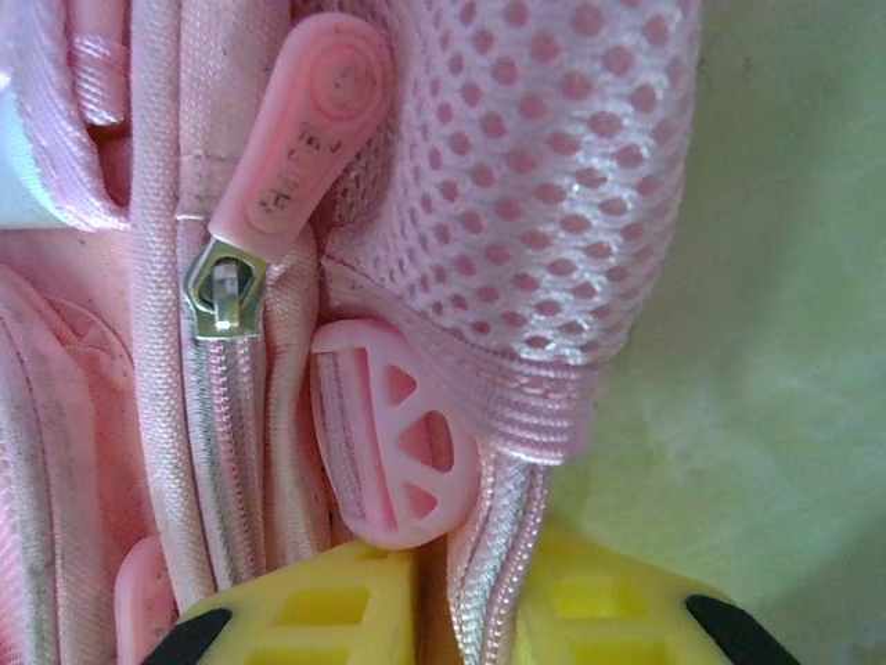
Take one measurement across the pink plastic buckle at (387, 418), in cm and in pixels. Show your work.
Actual size ≈ 3.1 cm
Opposite edges: (354, 320), (429, 540)
Apparent size = √((429 − 354)² + (540 − 320)²) = 232 px
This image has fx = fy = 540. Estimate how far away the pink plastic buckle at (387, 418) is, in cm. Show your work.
Depth = focal length × actual size / apparent size = 540 × 3.1 / 232 = 7.2 cm
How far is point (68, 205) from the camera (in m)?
0.08
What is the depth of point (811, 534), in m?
0.07
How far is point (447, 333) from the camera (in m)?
0.06
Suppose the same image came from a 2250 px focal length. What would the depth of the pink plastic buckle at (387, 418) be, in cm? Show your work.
Depth = focal length × actual size / apparent size = 2250 × 3.1 / 232 = 30.1 cm
